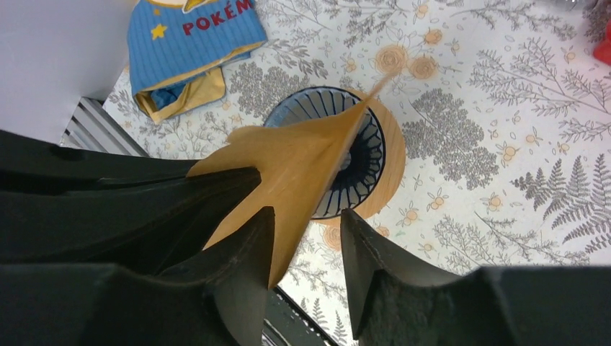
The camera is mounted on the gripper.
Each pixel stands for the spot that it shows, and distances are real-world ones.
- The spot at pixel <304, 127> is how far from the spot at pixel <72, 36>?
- 54.8 cm.
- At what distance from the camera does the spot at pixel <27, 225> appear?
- 6.9 cm.
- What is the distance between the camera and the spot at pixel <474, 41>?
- 36.6 cm.
